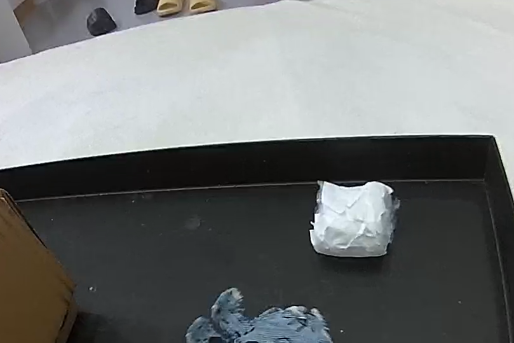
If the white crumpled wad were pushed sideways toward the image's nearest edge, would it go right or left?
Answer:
Right.
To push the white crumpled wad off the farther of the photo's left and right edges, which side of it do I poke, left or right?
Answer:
Right.
